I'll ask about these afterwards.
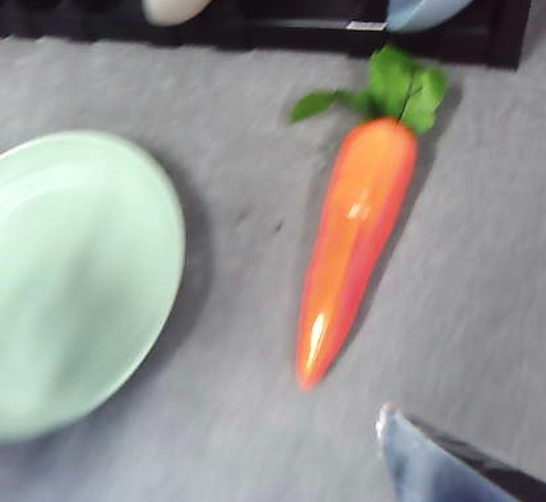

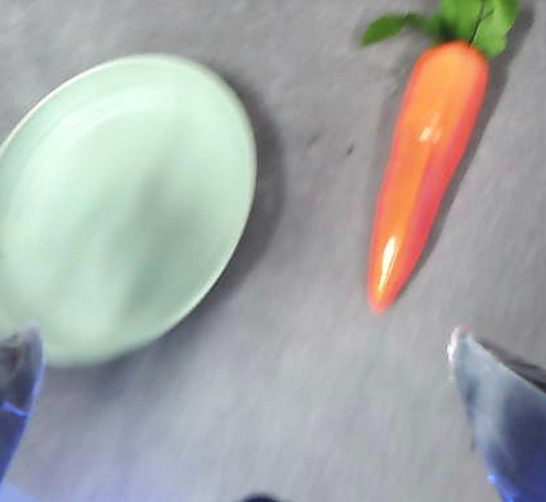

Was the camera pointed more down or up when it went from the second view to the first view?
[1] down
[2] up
2
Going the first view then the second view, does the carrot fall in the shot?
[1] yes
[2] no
2
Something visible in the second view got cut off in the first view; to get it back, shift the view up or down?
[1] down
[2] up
1
